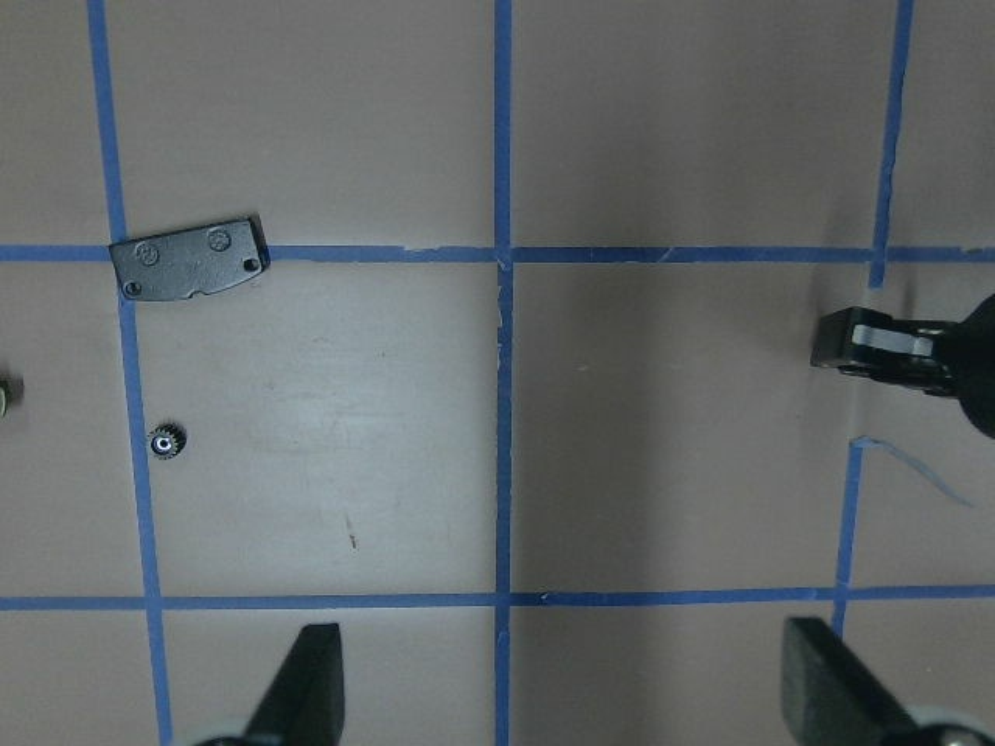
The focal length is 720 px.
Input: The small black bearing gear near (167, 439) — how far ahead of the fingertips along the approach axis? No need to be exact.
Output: Close to 31 cm.
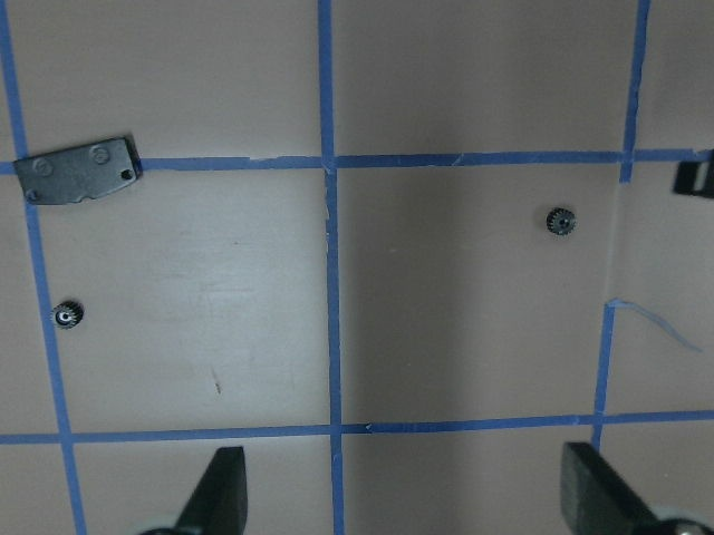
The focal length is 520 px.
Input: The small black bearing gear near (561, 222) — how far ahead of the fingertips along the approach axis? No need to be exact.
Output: Close to 27 cm.
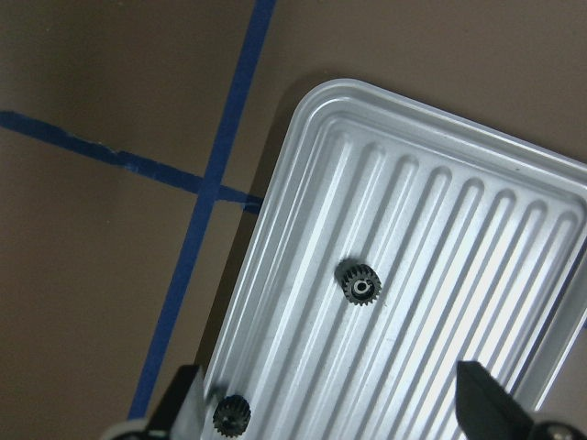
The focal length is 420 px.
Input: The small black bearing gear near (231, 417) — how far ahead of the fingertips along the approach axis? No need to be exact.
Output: Close to 9 cm.
